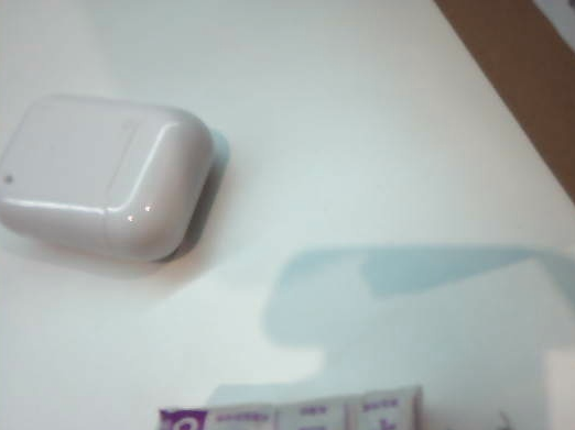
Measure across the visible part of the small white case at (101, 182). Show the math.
Actual span ~ 4.1 cm
Edges: (93, 254), (112, 100)
Span in pixels = sqrt((112 - 93)**2 + (254 - 100)**2) = 155 px
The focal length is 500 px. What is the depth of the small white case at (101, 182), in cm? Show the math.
Depth = focal length * actual span / span in pixels = 500 * 4.1 / 155 = 13.2 cm
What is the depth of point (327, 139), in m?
0.147
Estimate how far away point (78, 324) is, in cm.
13.4
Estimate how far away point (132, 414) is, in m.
0.125
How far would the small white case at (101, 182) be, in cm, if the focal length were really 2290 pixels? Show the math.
Depth = focal length * actual span / span in pixels = 2290 * 4.1 / 155 = 60.6 cm
